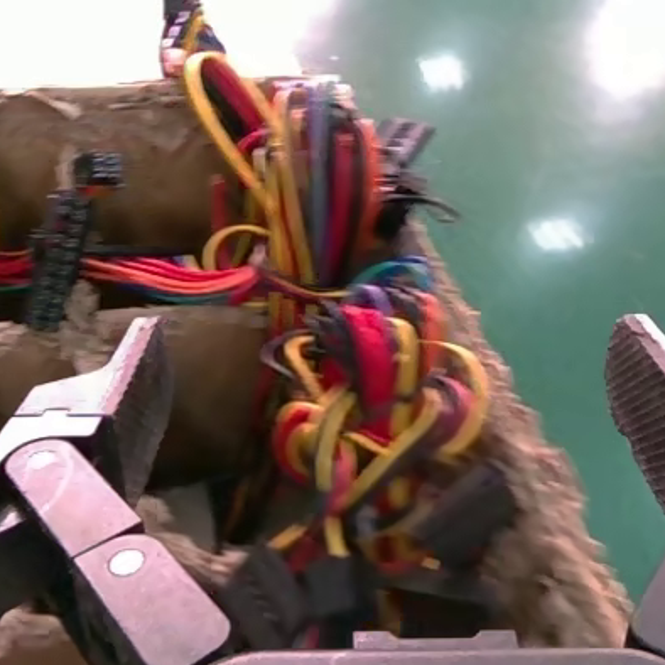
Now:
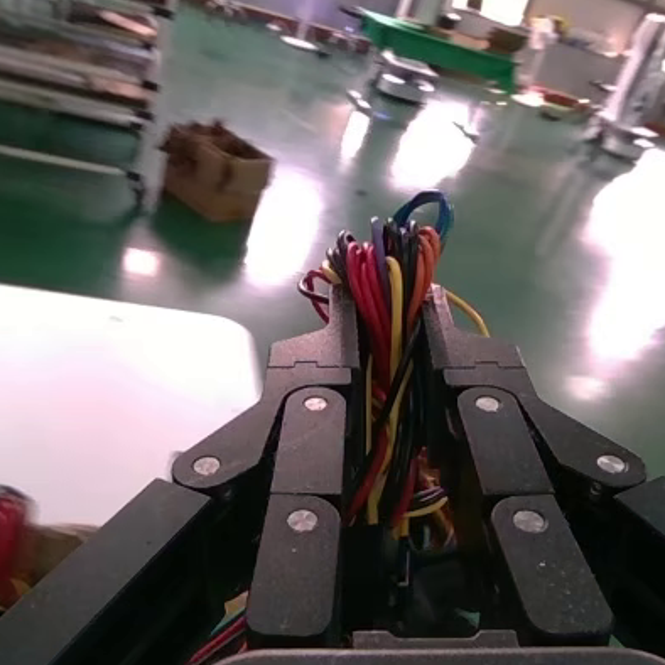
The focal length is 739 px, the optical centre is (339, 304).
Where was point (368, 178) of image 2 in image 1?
out of view
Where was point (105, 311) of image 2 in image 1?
out of view
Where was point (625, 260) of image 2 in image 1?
out of view
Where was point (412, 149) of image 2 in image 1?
out of view
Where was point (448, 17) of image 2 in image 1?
out of view
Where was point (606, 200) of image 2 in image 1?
out of view
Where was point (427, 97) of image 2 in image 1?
out of view
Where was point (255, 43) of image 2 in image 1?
out of view
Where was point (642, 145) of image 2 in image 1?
out of view
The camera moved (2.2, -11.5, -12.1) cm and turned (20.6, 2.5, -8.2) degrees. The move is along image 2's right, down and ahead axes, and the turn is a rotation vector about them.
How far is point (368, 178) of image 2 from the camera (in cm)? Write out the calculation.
Same point in image 1: out of view, so can't triangulate
Estimated depth ≈ 418.2 cm
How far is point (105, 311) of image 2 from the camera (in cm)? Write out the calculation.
Same point in image 1: out of view, so can't triangulate
Estimated depth ≈ 102.6 cm
